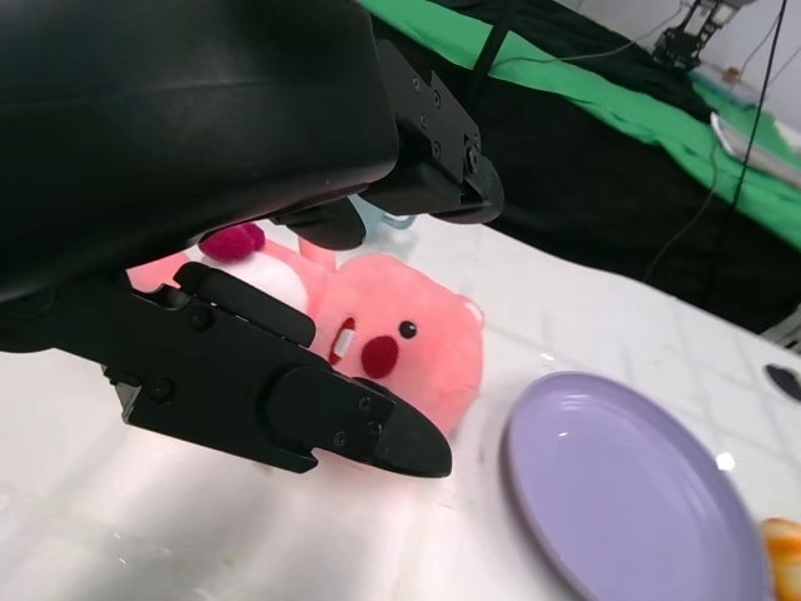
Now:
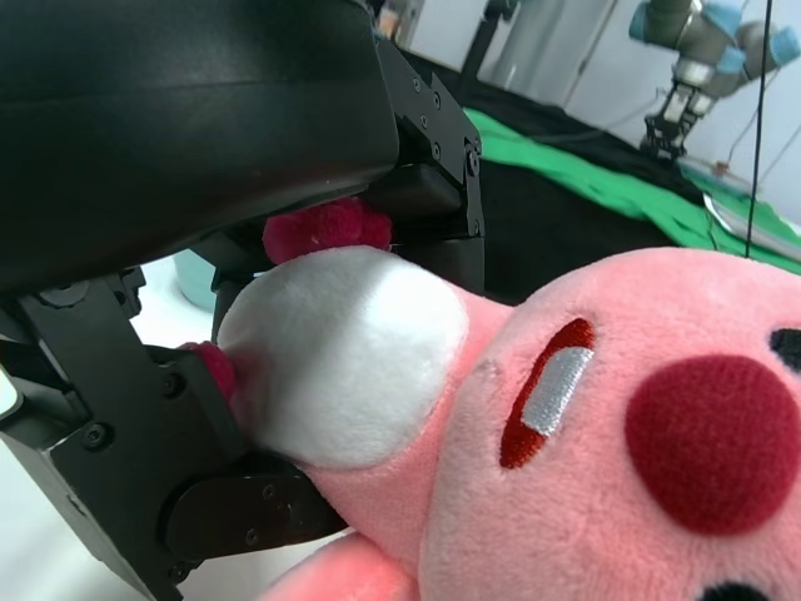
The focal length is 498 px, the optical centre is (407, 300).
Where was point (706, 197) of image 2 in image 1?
[713, 115]
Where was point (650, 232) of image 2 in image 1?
[661, 157]
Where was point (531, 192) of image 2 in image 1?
[559, 118]
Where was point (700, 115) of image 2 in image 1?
[719, 25]
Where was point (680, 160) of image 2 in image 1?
[693, 71]
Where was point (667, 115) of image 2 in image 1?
[688, 28]
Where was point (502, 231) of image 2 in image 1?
[531, 153]
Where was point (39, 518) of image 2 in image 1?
hidden
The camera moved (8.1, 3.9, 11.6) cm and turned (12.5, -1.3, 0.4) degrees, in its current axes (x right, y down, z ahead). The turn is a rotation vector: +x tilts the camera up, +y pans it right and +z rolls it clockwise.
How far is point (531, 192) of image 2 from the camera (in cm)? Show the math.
Match in image 1: (559, 118)
Lens distortion: small
With the camera's turn undone = (559, 118) rotated by (-12.5, 1.3, -0.4) degrees = (562, 232)
Shift in y = 232 − 192 = 40 px
Pixels from centre = 232 − 300 = -68 px
Depth = (focal length × move down − pixels from centre × move ahead) / shift = (498 × 3.9 − (-68) × 11.6) / 40 = (1942.2 − (-788.8)) / 40 = 2731 / 40 = 68.3 cm
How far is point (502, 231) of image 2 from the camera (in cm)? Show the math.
Match in image 1: (531, 153)
Lens distortion: small
With the camera's turn undone = (531, 153) rotated by (-12.5, 1.3, -0.4) degrees = (537, 264)
Shift in x = 537 − 502 = 35 px
Pixels from centre = 537 − 407 = 130 px
Depth = (focal length × move right − pixels from centre × move ahead) / shift = (498 × 8.1 − 130 × 11.6) / 35 = (4033.8 − 1508) / 35 = 2525.8 / 35 = 72.2 cm
